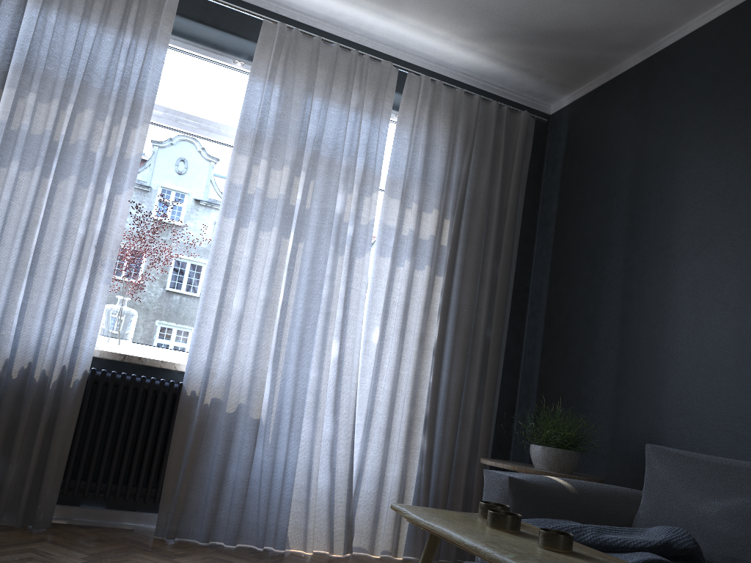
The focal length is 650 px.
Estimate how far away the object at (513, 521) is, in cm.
137.2
